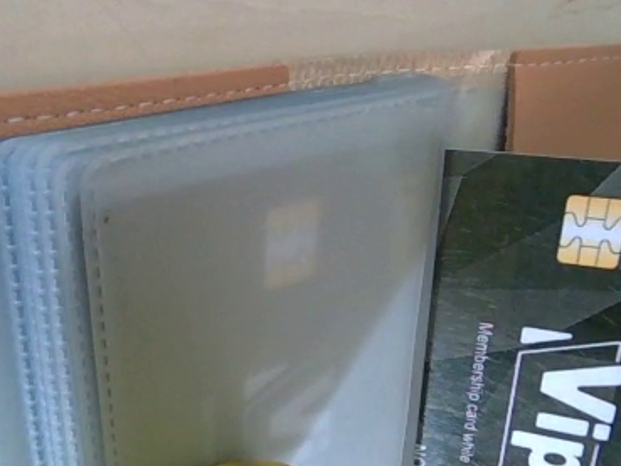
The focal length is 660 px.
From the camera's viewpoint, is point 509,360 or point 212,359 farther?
point 509,360

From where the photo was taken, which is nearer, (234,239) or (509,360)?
(234,239)

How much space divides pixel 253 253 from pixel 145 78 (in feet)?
0.081

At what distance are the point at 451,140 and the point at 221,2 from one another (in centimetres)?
4.4

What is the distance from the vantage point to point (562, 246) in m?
0.098

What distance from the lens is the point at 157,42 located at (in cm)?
7.8

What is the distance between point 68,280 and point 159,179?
1.4cm

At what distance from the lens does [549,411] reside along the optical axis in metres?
0.104

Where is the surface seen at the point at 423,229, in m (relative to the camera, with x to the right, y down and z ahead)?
(0.016, 0.000, 0.098)

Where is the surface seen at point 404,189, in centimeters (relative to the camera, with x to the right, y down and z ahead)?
(1.3, -0.6, 9.2)

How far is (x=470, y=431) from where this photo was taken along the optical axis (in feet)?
0.357

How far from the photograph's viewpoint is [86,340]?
0.068m

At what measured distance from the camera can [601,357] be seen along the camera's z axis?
3.94 inches

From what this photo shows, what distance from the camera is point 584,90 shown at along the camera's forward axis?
0.397ft

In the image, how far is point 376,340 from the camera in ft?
0.322

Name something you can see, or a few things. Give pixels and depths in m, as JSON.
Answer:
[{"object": "dark credit card", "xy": [593, 387], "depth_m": 0.102}]

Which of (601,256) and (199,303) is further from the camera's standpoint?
(601,256)

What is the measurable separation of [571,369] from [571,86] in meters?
0.048
